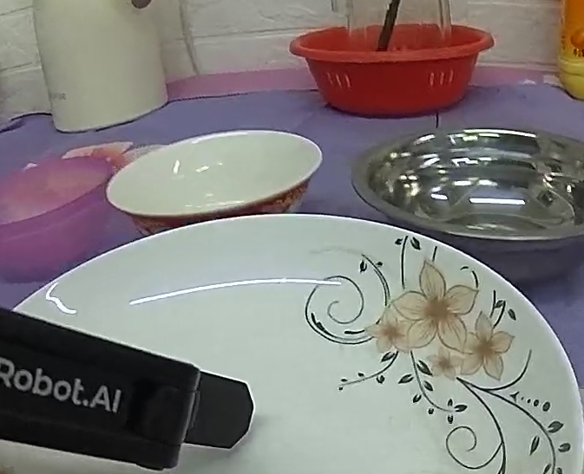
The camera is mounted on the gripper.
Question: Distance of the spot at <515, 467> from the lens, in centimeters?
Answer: Its depth is about 12.8 cm.

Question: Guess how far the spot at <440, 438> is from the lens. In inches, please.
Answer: 5.8 in.

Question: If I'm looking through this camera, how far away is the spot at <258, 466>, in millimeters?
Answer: Looks like 154 mm.

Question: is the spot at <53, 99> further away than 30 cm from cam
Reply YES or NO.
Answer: YES

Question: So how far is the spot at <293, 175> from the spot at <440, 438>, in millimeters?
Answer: approx 221 mm

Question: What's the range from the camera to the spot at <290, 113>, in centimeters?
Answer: About 59.1 cm from the camera.

